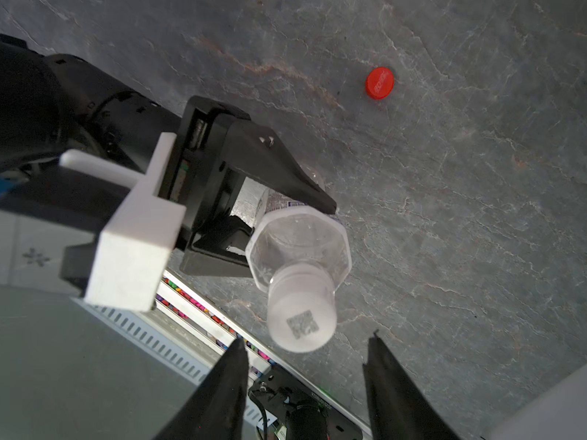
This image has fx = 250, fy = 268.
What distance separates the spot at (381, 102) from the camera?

The depth is 10.7 in.

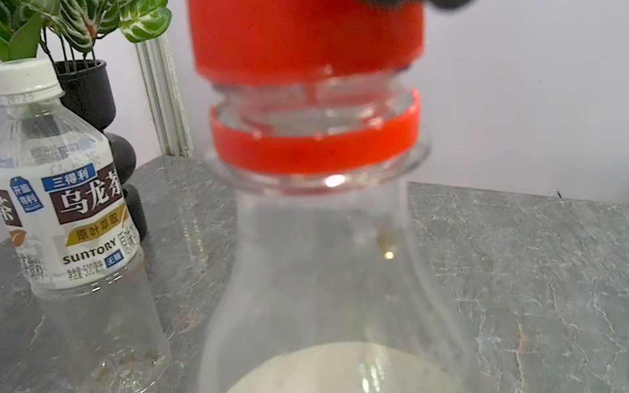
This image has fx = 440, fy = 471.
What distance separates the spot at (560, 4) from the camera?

The depth is 19.6 in.

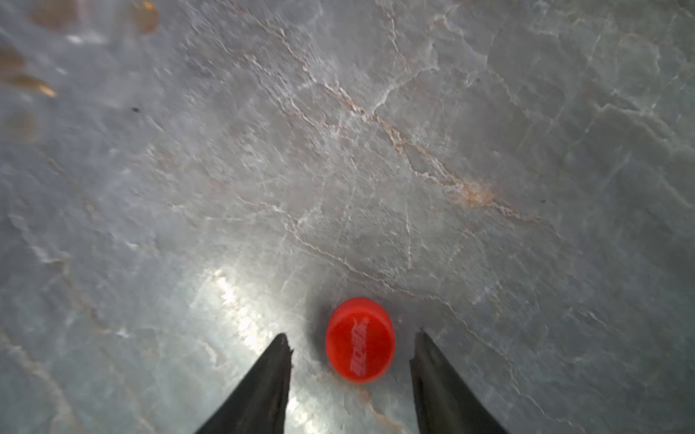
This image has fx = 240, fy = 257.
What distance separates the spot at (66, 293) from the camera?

The depth is 4.6 in.

